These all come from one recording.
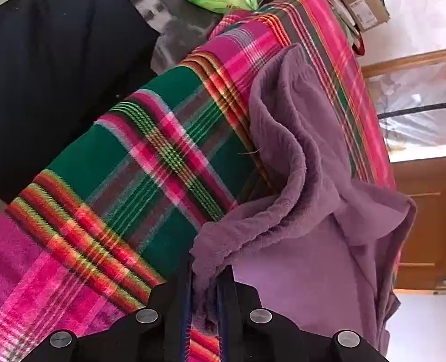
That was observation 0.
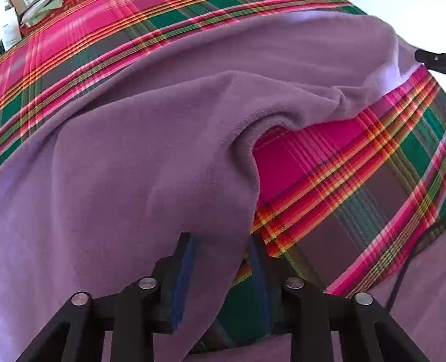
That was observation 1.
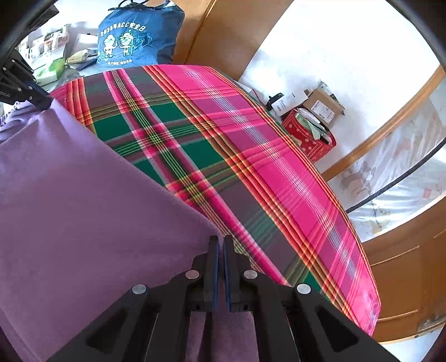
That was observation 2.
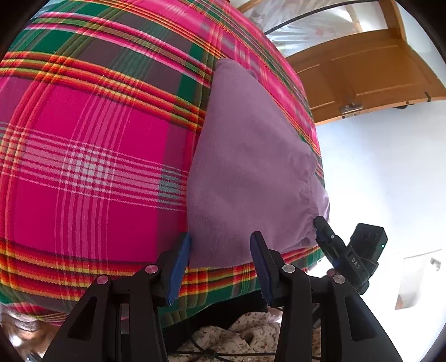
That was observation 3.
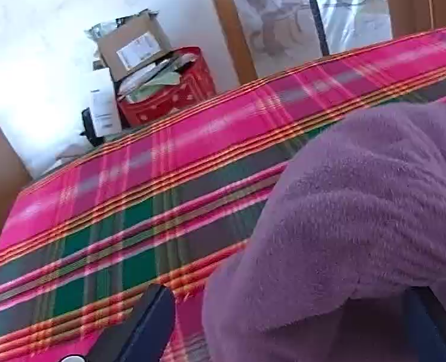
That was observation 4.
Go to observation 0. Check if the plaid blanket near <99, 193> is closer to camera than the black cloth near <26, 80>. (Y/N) Y.
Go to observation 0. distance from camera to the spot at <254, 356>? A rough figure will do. The depth is 68 mm.
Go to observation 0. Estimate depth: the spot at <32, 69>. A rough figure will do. 184 mm.
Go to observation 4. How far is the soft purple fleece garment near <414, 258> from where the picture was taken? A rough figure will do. Roughly 96 mm.
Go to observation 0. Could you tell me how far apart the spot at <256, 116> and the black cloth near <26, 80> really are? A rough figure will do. ~194 mm
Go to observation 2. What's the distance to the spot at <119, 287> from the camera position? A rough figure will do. Looks like 90 mm.
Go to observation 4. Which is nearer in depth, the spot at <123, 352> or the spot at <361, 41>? The spot at <123, 352>, I think.
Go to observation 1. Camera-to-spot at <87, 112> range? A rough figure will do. Roughly 145 mm.
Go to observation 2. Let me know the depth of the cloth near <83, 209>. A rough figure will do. I'd say 99 mm.
